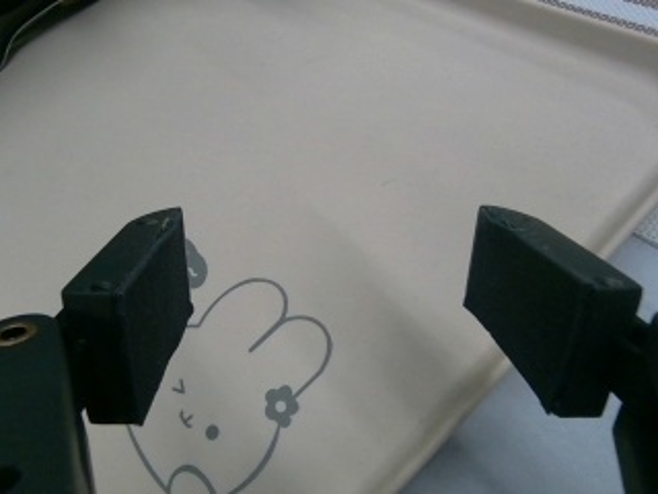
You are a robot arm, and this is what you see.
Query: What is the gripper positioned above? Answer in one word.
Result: Tray
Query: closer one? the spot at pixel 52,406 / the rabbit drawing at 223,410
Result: the spot at pixel 52,406
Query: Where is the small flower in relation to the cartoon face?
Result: The flower is on the right side of the cartoon face, just below an ear.
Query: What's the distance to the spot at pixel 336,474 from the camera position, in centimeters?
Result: 12.6 cm
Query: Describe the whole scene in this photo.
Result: Two dark gripper fingers are open above a pale cream tray with a raised edge. A simple grey cartoon animal face is printed on the tray, and the middle of the tray looks empty. A grey surface shows beyond the edge at the lower right, and a dark object is partly visible in the top left corner.
